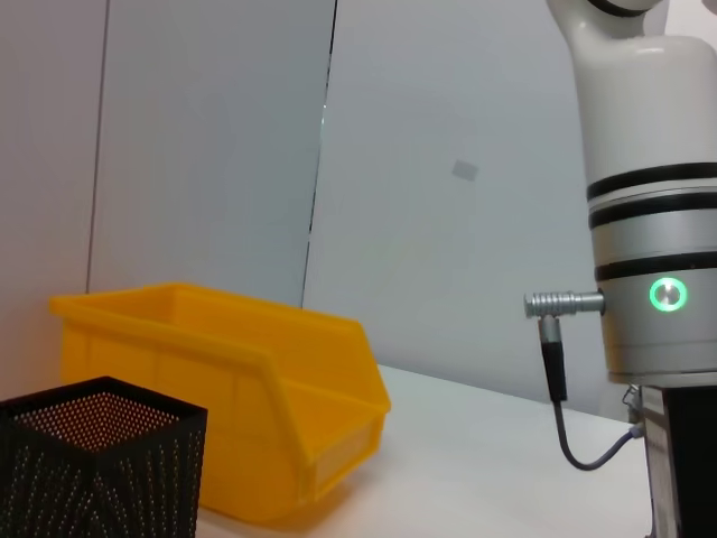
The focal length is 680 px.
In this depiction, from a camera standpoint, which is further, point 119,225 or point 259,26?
point 259,26

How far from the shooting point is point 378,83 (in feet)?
2.917

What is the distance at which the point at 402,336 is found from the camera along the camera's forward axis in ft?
2.993

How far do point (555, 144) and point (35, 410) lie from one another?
2.201 feet

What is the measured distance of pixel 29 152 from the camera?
49.6cm

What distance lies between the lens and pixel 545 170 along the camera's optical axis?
833mm

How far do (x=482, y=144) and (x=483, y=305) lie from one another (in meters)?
0.204

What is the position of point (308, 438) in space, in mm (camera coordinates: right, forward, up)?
(-34, 547, -134)

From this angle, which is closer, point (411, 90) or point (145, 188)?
point (145, 188)

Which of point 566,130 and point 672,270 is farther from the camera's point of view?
point 566,130

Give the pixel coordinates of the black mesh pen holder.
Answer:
[95,460]

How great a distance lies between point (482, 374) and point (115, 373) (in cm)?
52.5

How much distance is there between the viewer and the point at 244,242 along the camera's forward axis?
78.6 cm

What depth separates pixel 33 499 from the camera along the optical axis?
0.968 ft

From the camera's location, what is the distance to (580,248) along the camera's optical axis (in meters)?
0.827

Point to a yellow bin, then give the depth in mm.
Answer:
(223, 382), 439 mm

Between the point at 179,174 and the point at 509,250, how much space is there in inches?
16.47

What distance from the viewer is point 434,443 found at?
25.31 inches

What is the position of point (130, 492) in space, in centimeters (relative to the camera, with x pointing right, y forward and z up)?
(-9.6, 30.0, -9.6)
